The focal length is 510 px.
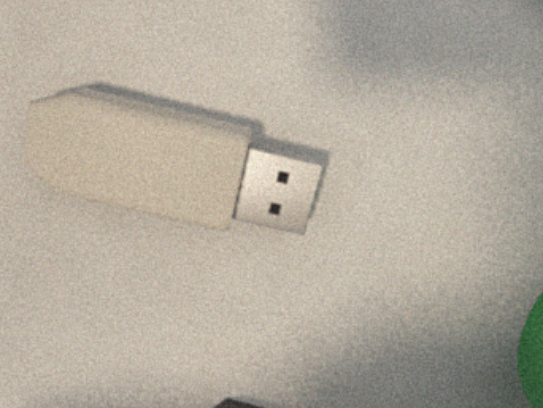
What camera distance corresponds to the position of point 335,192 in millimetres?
88

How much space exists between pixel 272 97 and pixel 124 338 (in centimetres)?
5.4

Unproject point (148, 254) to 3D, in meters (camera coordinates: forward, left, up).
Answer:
(0.092, 0.022, -0.009)

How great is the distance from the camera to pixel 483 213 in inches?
3.49

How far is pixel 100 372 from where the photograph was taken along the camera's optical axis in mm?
100

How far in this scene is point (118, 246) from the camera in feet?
0.301

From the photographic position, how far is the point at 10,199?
0.089m

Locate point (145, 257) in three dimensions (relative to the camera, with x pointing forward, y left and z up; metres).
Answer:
(0.092, 0.023, -0.010)

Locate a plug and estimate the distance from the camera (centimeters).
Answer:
[167,162], 7.7 centimeters

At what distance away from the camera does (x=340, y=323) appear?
9.5cm

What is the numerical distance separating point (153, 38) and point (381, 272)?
5.5 centimetres

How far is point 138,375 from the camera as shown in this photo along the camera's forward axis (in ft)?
0.328

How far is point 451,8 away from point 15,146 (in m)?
0.074

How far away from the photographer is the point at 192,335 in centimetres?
9.7

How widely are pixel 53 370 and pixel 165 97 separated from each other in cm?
5.9
